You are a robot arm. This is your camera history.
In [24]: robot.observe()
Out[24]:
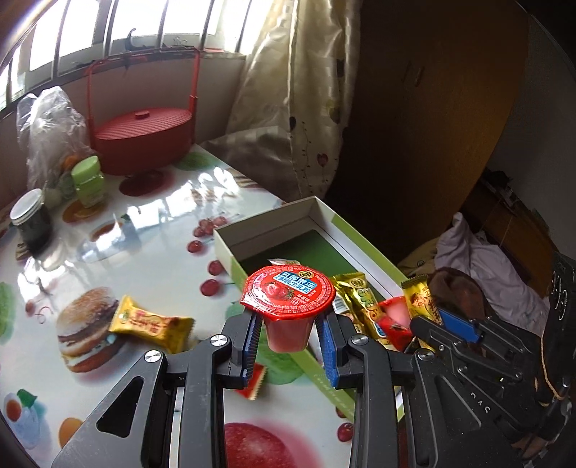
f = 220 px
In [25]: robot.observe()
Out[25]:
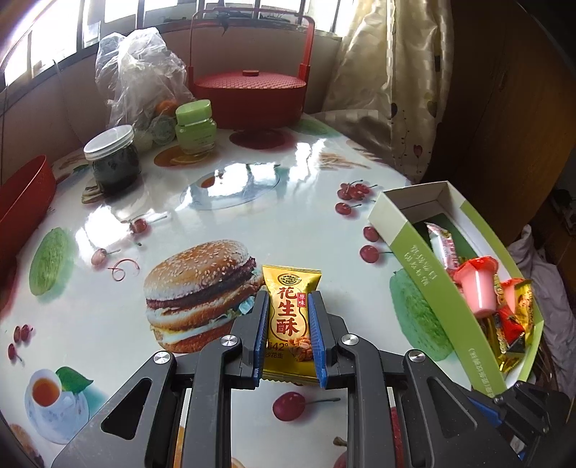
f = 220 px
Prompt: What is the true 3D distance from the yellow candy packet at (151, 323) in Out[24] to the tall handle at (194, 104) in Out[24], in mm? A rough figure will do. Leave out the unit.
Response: 428

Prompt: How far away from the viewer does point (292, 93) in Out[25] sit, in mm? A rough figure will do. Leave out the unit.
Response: 309

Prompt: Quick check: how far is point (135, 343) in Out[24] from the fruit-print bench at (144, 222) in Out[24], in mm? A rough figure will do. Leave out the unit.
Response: 159

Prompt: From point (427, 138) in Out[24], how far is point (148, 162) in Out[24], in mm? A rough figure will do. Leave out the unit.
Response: 864

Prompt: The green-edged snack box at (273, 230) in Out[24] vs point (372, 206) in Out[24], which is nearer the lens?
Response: green-edged snack box at (273, 230) in Out[24]

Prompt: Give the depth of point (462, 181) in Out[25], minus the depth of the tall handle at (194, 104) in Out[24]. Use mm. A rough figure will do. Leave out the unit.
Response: 290

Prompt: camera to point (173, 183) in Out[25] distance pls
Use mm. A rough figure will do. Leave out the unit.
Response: 219

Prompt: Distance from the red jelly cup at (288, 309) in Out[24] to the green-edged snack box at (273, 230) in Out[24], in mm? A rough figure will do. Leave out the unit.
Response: 185

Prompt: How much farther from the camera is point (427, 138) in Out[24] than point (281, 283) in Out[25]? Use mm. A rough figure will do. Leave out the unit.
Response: 501

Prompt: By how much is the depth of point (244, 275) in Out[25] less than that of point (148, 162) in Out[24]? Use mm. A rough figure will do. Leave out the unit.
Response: 155

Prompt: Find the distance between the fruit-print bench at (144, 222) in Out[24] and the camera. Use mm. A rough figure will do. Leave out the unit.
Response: 245

